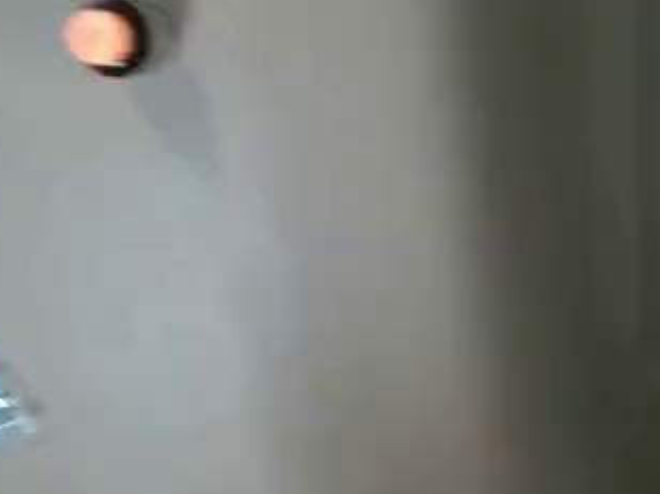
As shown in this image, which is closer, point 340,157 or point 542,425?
point 340,157

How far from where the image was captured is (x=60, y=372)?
0.611 m

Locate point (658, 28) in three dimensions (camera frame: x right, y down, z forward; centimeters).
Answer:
(22.0, -14.5, 55.4)

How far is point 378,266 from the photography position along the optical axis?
0.590 meters

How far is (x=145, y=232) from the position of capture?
0.588 meters

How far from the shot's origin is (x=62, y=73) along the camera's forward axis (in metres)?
0.566

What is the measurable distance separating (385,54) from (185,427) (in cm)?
30.8

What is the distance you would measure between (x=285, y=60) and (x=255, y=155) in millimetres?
67

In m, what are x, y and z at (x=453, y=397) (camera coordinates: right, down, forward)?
(0.092, 0.113, 0.609)

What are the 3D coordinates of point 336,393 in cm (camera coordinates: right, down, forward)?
(0.5, 11.0, 61.0)

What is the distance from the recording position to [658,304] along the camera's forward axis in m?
0.591

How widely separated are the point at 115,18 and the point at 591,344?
15.45 inches

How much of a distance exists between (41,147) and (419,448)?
350 millimetres

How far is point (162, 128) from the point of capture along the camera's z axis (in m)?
0.572

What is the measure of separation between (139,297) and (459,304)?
0.232 metres

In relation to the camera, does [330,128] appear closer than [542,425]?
Yes

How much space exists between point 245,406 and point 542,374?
0.731 ft

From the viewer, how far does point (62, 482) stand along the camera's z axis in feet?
2.065

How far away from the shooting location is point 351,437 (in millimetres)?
617

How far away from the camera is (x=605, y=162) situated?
1.876 feet
